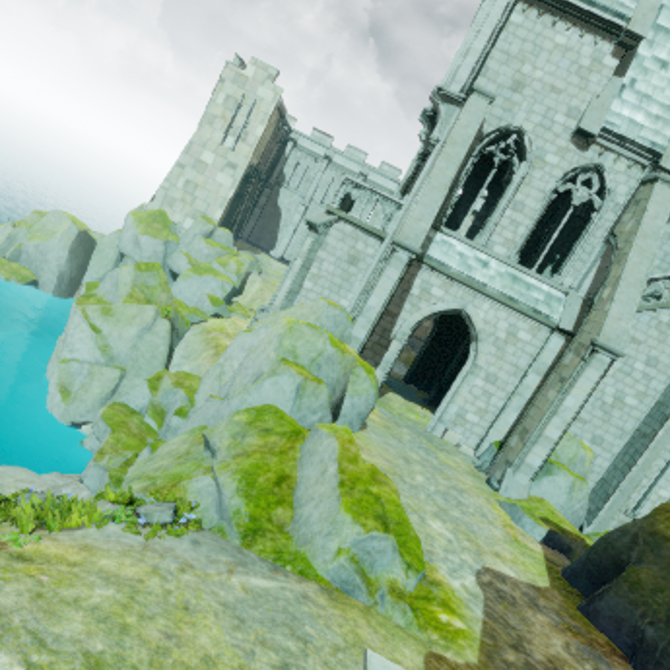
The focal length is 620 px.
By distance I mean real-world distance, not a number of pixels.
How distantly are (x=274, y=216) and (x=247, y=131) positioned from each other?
1395 cm

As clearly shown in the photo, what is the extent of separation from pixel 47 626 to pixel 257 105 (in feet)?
153

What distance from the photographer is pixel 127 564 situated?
7415 mm

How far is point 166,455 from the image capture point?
14.5 m

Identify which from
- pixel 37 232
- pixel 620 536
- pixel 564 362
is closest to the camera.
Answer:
pixel 620 536

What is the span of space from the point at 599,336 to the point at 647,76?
10.9 meters

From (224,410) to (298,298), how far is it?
36.2 feet

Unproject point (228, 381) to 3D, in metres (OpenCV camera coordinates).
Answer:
(-3.33, 1.44, 18.59)

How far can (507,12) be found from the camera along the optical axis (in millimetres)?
24391

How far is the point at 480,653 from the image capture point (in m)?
10.4

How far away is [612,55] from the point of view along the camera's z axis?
24752 mm

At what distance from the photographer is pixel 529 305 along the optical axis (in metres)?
25.5

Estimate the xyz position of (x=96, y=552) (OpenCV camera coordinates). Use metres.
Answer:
(-3.12, 2.84, 7.55)

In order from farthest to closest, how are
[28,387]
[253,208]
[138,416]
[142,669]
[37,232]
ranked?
[253,208] → [37,232] → [28,387] → [138,416] → [142,669]

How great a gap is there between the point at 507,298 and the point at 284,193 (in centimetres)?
3996

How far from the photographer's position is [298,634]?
25.3 feet

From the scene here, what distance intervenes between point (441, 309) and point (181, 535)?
59.1ft

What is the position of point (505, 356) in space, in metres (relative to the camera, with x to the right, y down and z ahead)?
(6.30, 0.90, 25.34)

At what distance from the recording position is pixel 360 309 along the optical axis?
21.1 metres

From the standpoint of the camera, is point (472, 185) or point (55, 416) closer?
point (55, 416)

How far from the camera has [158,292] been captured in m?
30.5

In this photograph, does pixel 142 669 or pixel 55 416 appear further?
pixel 55 416

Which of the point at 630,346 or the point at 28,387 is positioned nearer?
the point at 630,346
